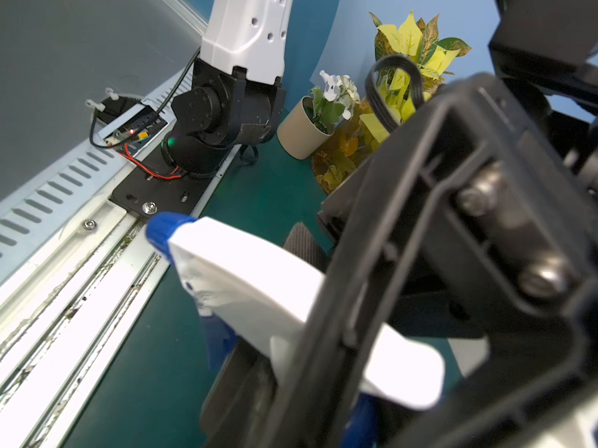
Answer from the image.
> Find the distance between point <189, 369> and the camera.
26.2cm from the camera.
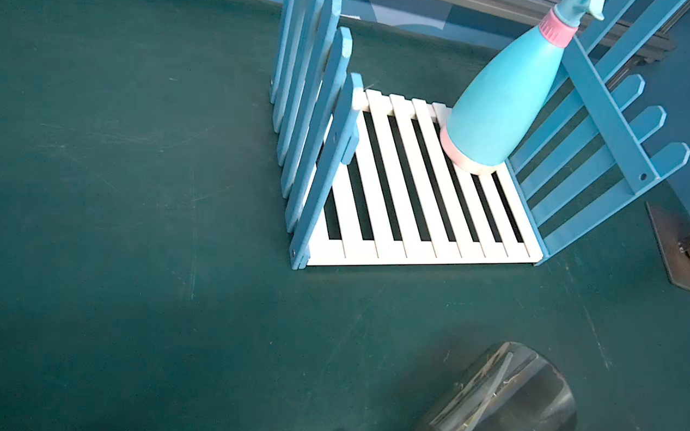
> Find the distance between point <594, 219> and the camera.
34.2cm from the camera.
